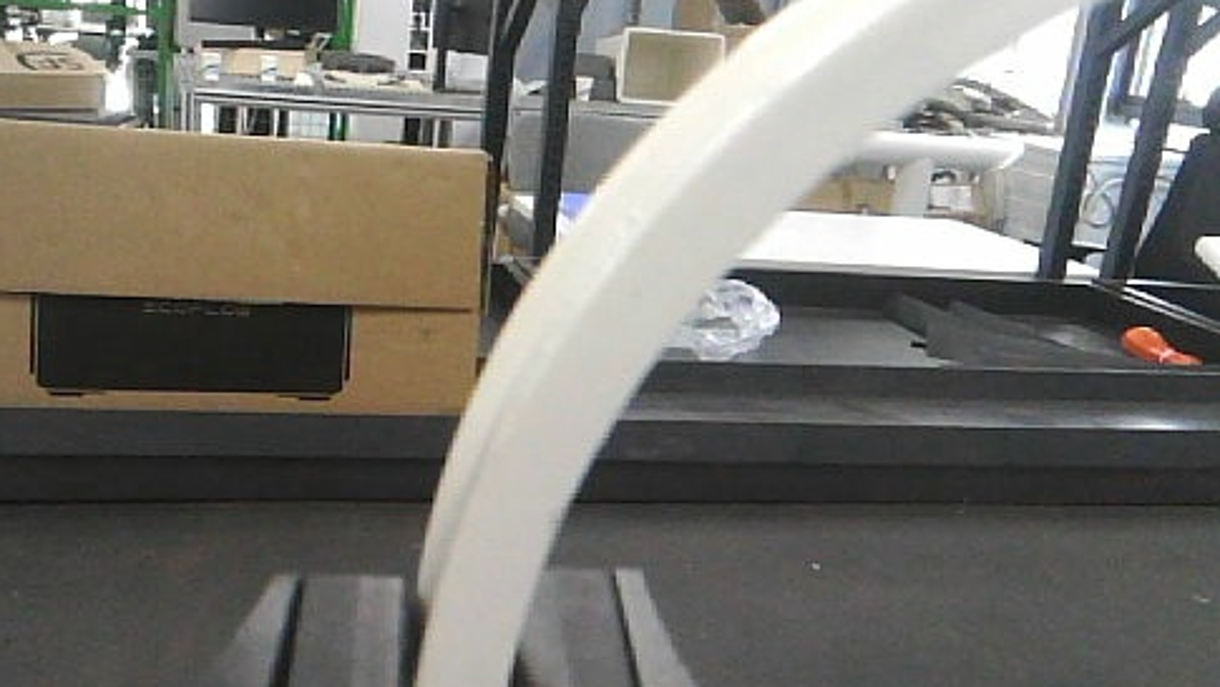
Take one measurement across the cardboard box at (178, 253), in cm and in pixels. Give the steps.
True size ≈ 20.8 cm
Edges: (175, 407), (181, 135)
Size in pixels = sqrt((181 - 175)^2 + (407 - 135)^2) = 272 px
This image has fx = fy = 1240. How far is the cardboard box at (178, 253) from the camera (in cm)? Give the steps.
Depth = focal length * true size / size in pixels = 1240 * 20.8 / 272 = 94.8 cm
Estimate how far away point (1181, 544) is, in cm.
105.7
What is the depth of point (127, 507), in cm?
94.7
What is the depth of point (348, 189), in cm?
94.9
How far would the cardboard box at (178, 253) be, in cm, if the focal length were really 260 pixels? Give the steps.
Depth = focal length * true size / size in pixels = 260 * 20.8 / 272 = 19.9 cm
